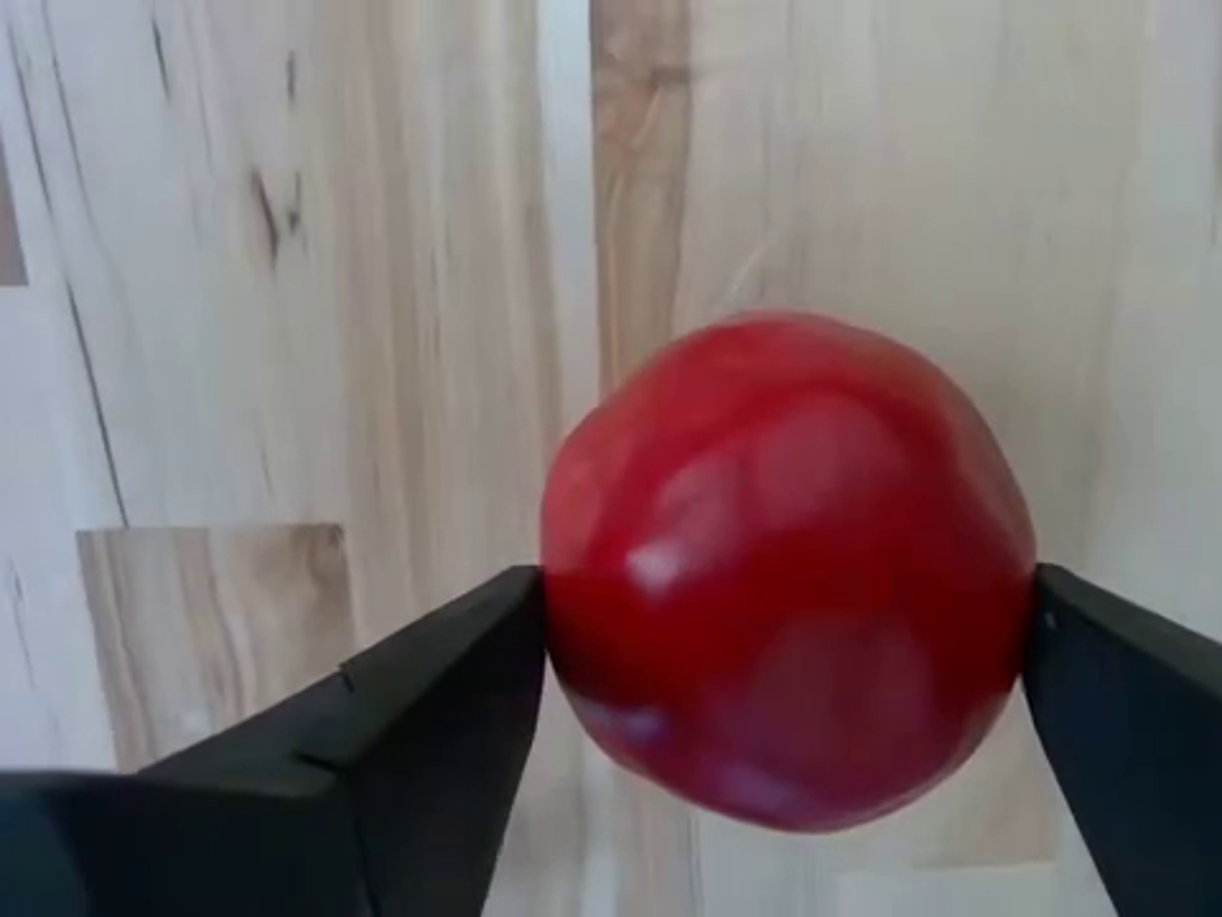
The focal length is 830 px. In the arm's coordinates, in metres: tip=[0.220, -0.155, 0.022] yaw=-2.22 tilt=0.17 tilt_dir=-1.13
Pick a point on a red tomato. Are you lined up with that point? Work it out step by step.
Red tomato: at (782, 566)
Going straight down, the gripper lands at: (789, 609)
Gap right in the image ≈ -0.005 m
Gap up in the image ≈ 0.013 m
Image right, in the arm's axes = (cos(yaw), sin(yaw)) = (cos(-2.22), sin(-2.22)) = (-0.605, -0.797)
Image up, in the arm's axes = (-sin(yaw), cos(yaw)) = (0.797, -0.605)
Move = gap right × image right + gap up × image up = -0.005 × (-0.605, -0.797) + 0.013 × (0.797, -0.605) = (0.013, -0.004) m
New position = tip + move = (0.220, -0.155) + (0.013, -0.004) = (0.233, -0.159) m
Distance to move = √(0.013² + (-0.004)²) = 0.014 m
Lined up (within 0.02 m)? 0.014 < 0.02, so yes
